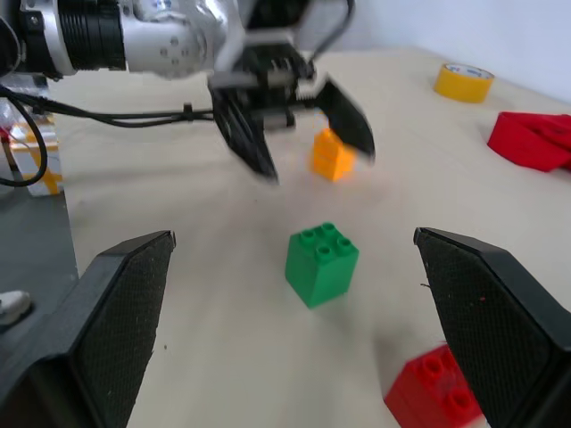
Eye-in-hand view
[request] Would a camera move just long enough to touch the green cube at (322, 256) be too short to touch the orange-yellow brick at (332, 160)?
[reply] yes
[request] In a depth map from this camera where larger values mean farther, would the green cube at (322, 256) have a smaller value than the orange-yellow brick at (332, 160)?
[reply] yes
